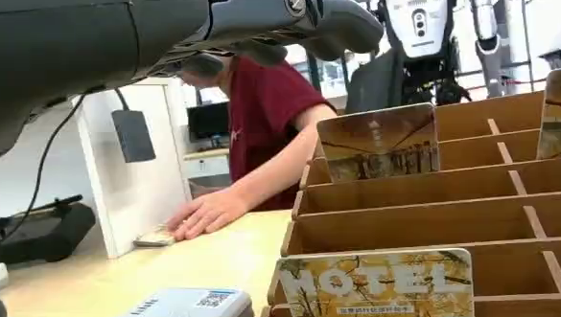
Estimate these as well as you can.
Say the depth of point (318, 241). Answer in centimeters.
20.8 cm
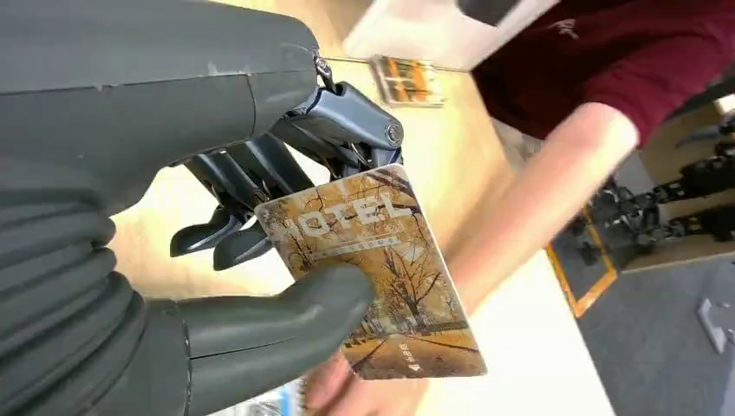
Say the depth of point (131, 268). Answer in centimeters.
18.3 cm
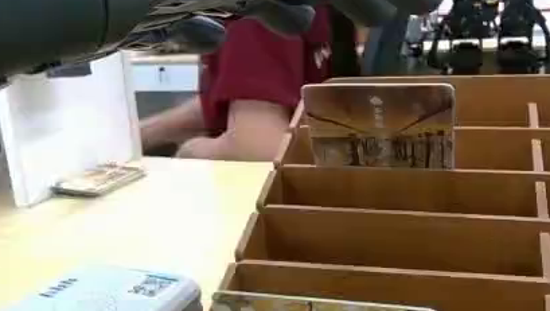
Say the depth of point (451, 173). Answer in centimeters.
21.7 cm
